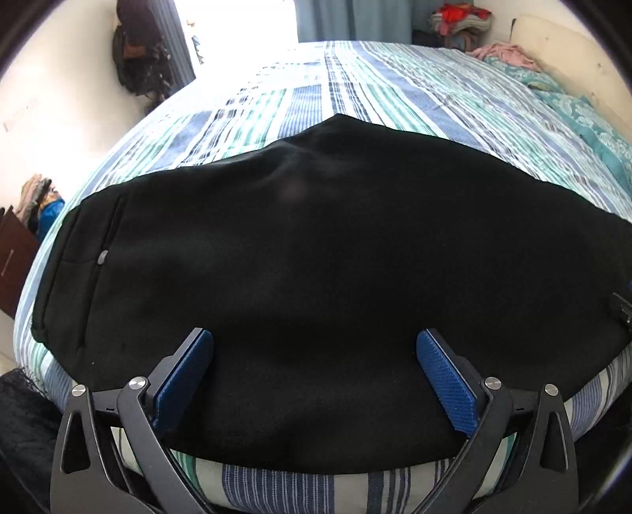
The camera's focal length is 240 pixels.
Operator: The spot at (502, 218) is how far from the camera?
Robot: Somewhere near 5.1 inches.
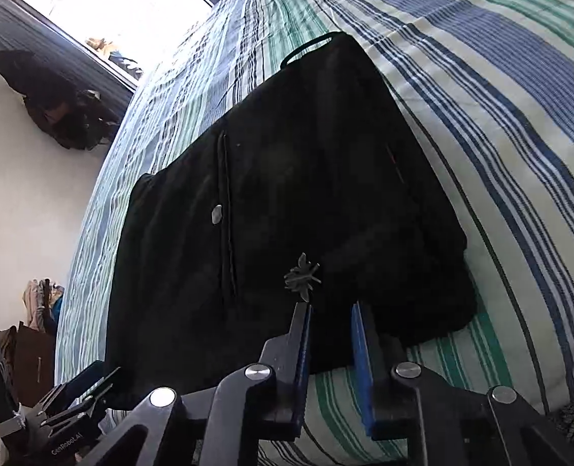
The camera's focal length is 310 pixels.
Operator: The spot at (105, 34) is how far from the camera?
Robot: Somewhere near 90.3 inches.
